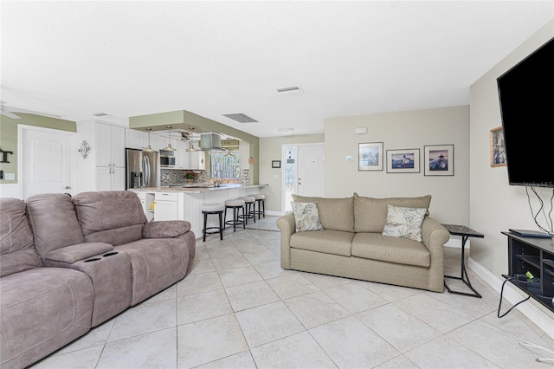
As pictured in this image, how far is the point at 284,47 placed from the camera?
2174mm

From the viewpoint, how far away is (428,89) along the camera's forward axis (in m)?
3.30

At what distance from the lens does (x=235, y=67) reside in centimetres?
259

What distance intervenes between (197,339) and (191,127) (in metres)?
3.95

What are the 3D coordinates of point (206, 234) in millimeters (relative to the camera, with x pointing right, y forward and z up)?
(-1363, 4633, -962)

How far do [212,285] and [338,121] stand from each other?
12.4 feet

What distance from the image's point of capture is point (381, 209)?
3.19m

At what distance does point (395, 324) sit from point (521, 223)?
4.98ft

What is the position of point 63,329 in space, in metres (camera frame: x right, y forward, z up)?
(-1.42, 1.60, -0.97)

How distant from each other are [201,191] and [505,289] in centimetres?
424

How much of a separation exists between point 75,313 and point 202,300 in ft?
3.19

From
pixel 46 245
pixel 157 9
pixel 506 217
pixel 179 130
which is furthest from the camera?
pixel 179 130

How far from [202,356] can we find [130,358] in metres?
0.47

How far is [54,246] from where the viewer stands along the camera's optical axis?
204 centimetres

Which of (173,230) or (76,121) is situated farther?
(76,121)

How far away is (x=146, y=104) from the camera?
3959mm

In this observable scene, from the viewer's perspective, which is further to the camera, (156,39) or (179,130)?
(179,130)

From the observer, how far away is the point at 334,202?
342 centimetres

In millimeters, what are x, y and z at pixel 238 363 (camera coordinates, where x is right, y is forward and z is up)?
(-246, 1528, -1139)

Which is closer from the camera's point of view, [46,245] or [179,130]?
[46,245]

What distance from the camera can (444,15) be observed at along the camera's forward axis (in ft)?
5.78

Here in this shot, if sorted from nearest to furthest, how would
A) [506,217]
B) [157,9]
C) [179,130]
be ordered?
[157,9] → [506,217] → [179,130]

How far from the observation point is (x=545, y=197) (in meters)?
1.96
